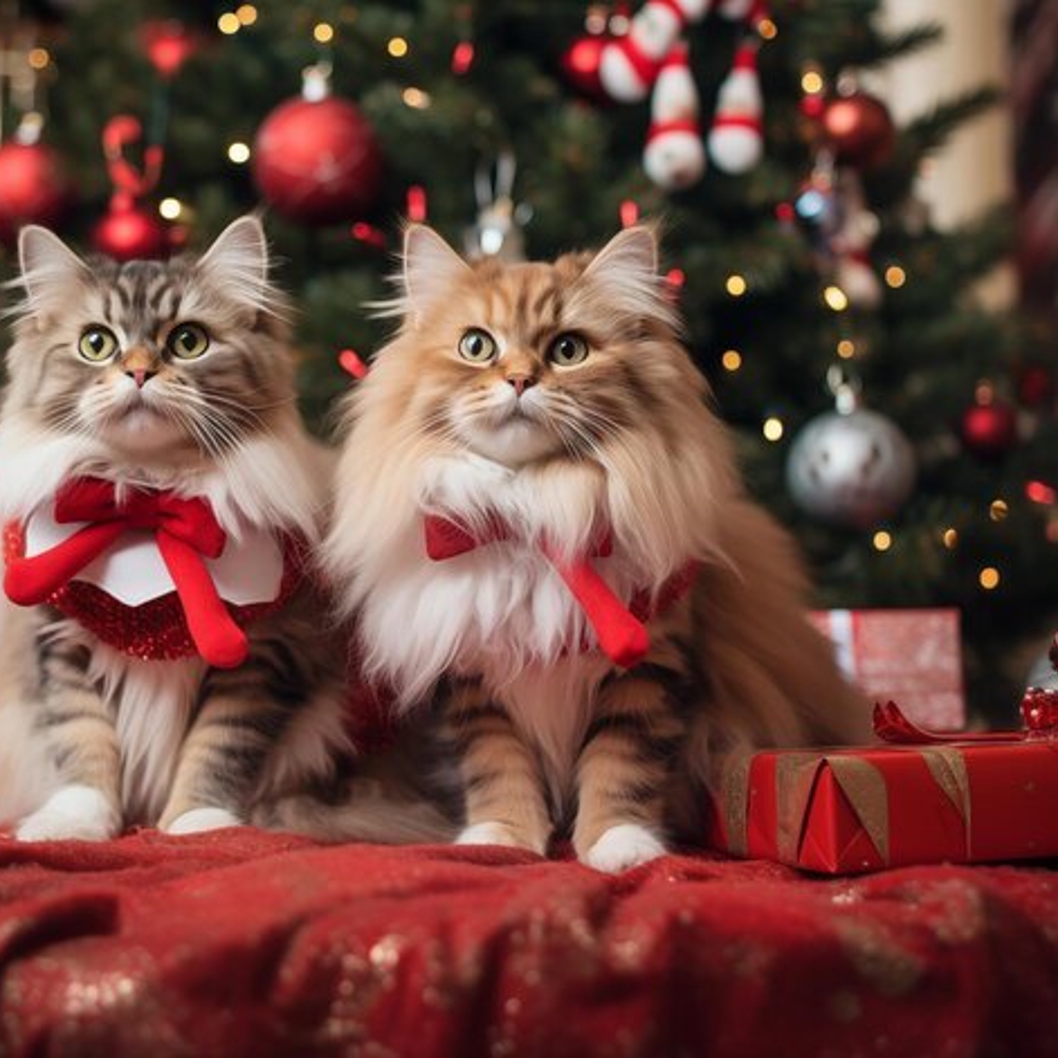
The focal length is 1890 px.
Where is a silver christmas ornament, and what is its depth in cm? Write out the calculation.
Position in the image: (850, 466)
Endpoints: (787, 463), (915, 468)
Span in the image = sqrt((915 - 787)**2 + (468 - 463)**2) = 128 px
Real span ~ 9.1 cm
Distance = focal length * real span / span in the image = 1890 * 9.1 / 128 = 134.4 cm
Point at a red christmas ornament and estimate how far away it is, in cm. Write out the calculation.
Position in the image: (317, 158)
Endpoints: (308, 73), (338, 219)
Span in the image = sqrt((338 - 308)**2 + (219 - 73)**2) = 149 px
Real span ~ 10.4 cm
Distance = focal length * real span / span in the image = 1890 * 10.4 / 149 = 131.9 cm
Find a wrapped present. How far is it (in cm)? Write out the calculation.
Position in the image: (901, 659)
Endpoints: (814, 612), (964, 699)
Span in the image = sqrt((964 - 814)**2 + (699 - 612)**2) = 173 px
Real span ~ 11.8 cm
Distance = focal length * real span / span in the image = 1890 * 11.8 / 173 = 128.9 cm
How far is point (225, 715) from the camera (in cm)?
107.2
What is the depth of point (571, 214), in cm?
135.8
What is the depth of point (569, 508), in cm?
99.1
